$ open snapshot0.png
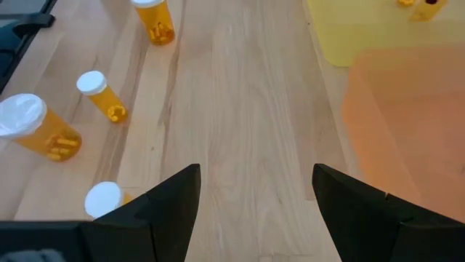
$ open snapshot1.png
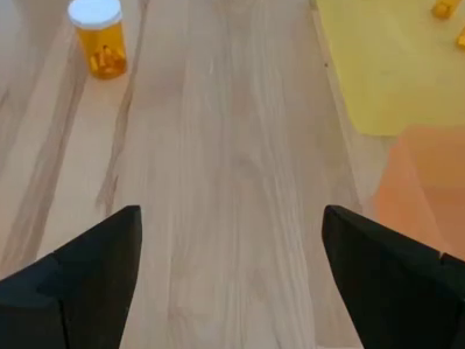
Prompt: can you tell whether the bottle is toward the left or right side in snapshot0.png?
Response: left

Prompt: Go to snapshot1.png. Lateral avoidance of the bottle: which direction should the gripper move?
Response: right

